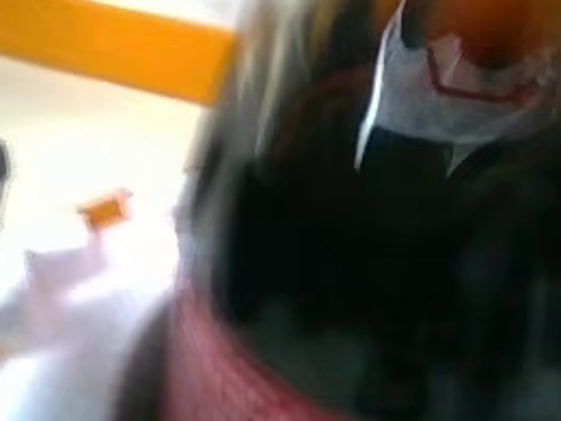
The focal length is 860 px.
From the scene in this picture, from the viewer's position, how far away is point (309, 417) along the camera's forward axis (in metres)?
0.073

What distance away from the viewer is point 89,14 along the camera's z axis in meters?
0.279

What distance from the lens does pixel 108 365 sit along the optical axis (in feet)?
0.356

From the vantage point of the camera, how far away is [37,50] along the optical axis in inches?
11.63

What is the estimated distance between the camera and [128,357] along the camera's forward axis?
0.110 m

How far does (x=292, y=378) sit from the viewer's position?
7.4 centimetres

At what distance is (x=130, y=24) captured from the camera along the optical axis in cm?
27.8

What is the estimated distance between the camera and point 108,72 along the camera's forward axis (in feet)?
0.968
